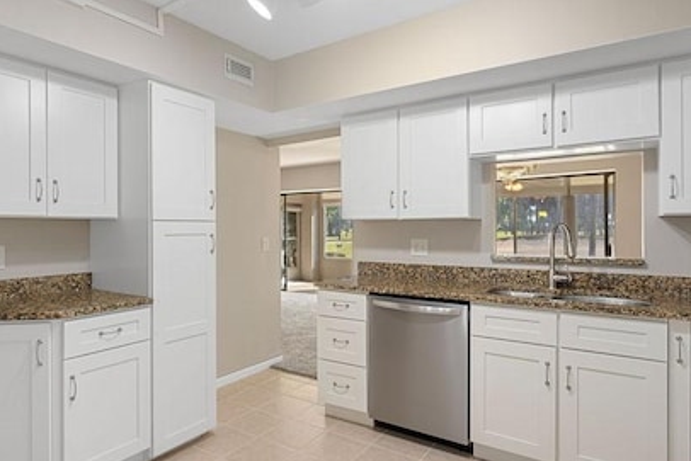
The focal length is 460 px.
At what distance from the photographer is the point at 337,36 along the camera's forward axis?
117 inches

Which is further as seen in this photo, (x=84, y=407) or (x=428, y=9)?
(x=428, y=9)

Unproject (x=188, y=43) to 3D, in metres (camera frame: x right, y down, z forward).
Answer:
(-0.96, -1.13, 2.69)

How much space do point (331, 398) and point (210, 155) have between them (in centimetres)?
185

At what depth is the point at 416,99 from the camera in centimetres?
308

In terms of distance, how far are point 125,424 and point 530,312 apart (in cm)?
222

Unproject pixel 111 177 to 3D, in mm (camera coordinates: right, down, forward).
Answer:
(-1379, -310, 2573)

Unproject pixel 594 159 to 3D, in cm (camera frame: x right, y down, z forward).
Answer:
(148, -43, 287)

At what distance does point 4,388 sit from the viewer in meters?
1.97

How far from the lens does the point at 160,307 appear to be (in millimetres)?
2545

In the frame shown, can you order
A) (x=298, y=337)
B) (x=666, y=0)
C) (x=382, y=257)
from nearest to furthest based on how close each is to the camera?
(x=666, y=0) < (x=382, y=257) < (x=298, y=337)

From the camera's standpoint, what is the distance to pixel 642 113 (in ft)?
8.17

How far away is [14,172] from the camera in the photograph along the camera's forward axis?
6.97 ft

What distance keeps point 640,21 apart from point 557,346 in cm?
158

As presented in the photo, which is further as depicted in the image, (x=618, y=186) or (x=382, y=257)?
(x=382, y=257)

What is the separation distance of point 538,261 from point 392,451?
4.90ft

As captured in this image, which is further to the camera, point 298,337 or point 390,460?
point 298,337

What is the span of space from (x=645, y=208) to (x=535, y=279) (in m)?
0.72

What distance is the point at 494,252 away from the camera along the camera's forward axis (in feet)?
10.4

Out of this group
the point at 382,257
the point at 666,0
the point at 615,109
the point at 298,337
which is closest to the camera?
the point at 666,0

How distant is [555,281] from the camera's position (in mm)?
2913

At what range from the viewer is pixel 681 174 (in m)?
2.44

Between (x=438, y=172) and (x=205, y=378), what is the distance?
2.00 metres
